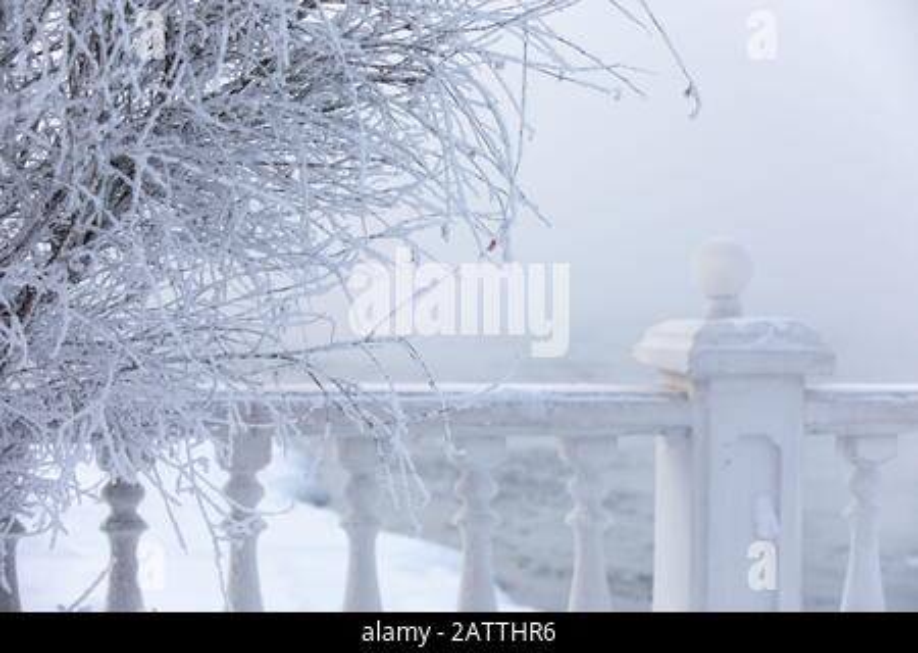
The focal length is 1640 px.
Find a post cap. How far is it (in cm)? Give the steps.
Location: (723, 276)
Edge pixels: (721, 239), (725, 317)
Size in the image = √((725 − 721)² + (317 − 239)²) = 78 px
True size ≈ 19.3 cm
Distance = focal length × true size ÷ size in the image = 1640 × 19.3 ÷ 78 = 405.8 cm
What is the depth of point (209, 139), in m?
2.387
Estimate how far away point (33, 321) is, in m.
2.442
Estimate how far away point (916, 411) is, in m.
4.010
